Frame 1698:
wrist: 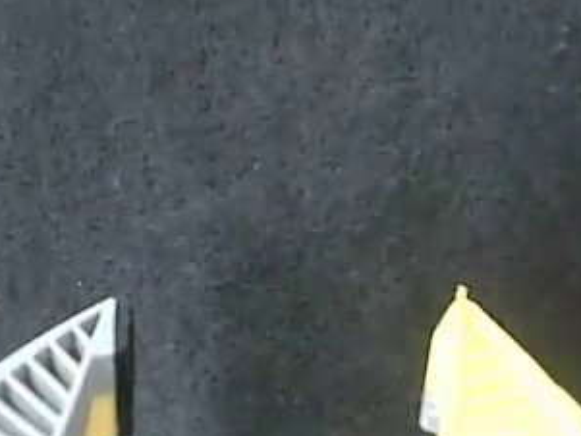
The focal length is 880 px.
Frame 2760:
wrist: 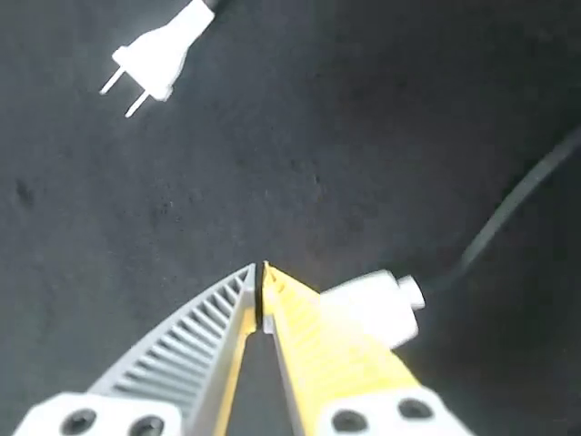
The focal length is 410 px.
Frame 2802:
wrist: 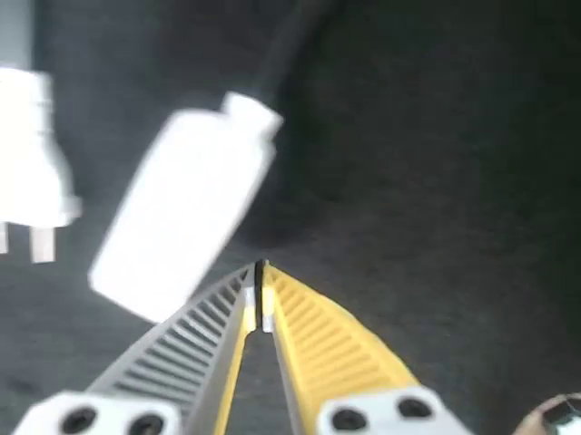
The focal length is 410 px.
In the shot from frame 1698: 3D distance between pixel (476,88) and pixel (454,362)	4.9 cm.
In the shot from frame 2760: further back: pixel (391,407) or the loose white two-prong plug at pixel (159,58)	The loose white two-prong plug at pixel (159,58).
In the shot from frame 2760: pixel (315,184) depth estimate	19.2 cm.
